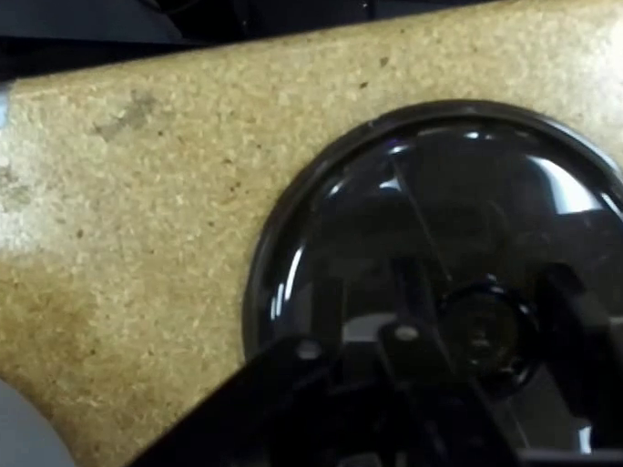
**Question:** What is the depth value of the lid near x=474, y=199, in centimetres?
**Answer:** Around 18.1cm.

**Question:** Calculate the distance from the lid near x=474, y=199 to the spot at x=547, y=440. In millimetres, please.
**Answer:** Around 70mm.

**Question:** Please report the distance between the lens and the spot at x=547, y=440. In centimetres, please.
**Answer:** Around 18.3cm.

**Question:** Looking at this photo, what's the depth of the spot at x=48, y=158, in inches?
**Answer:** Around 7.7in.

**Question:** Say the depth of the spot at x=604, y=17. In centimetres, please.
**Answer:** Around 18.8cm.

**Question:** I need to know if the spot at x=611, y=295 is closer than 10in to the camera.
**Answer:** Yes.

